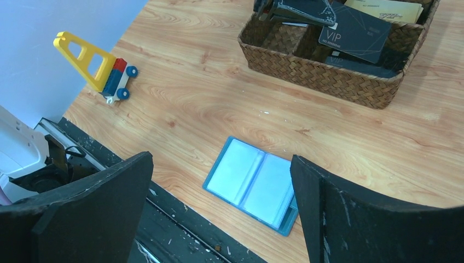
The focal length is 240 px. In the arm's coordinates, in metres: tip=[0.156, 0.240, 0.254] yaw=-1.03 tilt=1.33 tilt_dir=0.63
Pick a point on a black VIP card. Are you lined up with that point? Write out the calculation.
Black VIP card: at (357, 36)
Going straight down, the gripper lands at: (278, 204)
Gap right in the picture ≈ 0.134 m
Gap up in the picture ≈ 0.192 m
Picture right, in the arm's axes = (cos(yaw), sin(yaw)) = (cos(-1.03), sin(-1.03)) = (0.515, -0.857)
Picture up, in the arm's axes = (-sin(yaw), cos(yaw)) = (0.857, 0.515)
Move = gap right × picture right + gap up × picture up = 0.134 × (0.515, -0.857) + 0.192 × (0.857, 0.515) = (0.234, -0.016) m
Target = tip + move = (0.156, 0.240) + (0.234, -0.016) = (0.390, 0.224) m
Distance to move = √(0.234² + (-0.016)²) = 0.235 m
Lined up (within 0.02 m)? 0.235 ≥ 0.02, so no
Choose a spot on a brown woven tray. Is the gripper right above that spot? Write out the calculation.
Brown woven tray: at (292, 53)
Going straight down, the gripper lands at: (278, 204)
Gap right in the picture ≈ 0.050 m
Gap up in the picture ≈ 0.215 m
Picture right, in the arm's axes = (cos(yaw), sin(yaw)) = (cos(-1.03), sin(-1.03)) = (0.515, -0.857)
Picture up, in the arm's axes = (-sin(yaw), cos(yaw)) = (0.857, 0.515)
Move = gap right × picture right + gap up × picture up = 0.050 × (0.515, -0.857) + 0.215 × (0.857, 0.515) = (0.210, 0.068) m
Target = tip + move = (0.156, 0.240) + (0.210, 0.068) = (0.366, 0.308) m
Distance to move = √(0.210² + 0.068²) = 0.221 m
Lined up (within 0.02 m)? 0.221 ≥ 0.02, so no
